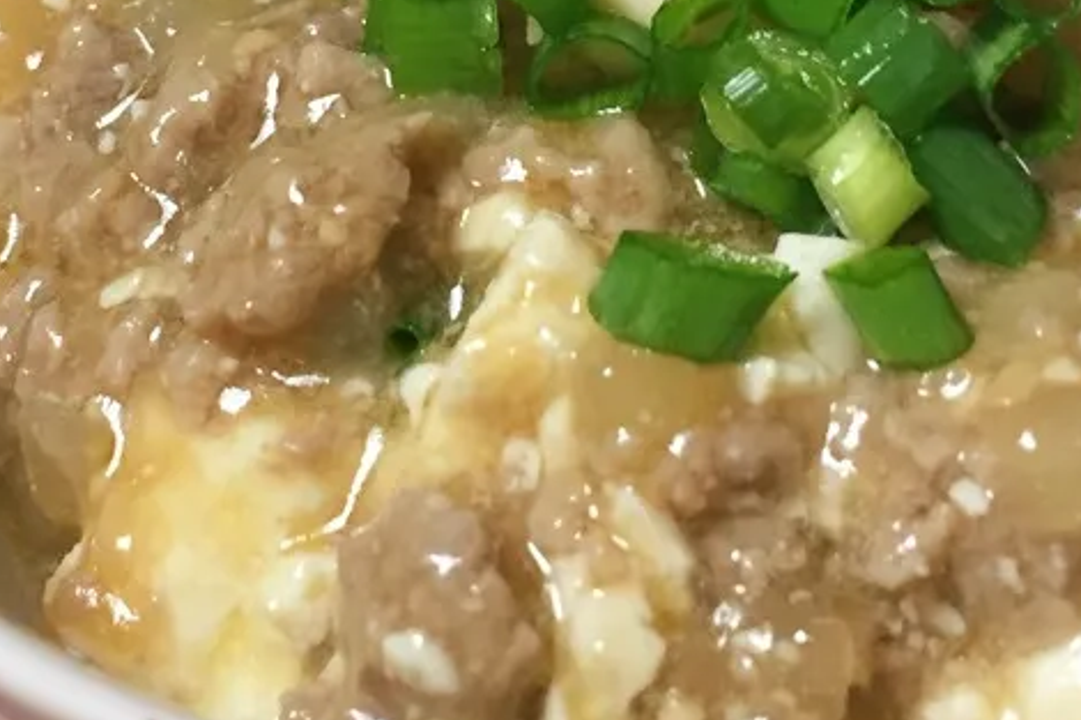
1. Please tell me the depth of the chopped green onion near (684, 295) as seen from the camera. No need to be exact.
approximately 9 inches
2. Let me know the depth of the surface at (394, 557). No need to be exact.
approximately 9 inches
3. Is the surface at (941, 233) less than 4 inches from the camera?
no
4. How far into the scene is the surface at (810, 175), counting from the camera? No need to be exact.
approximately 9 inches
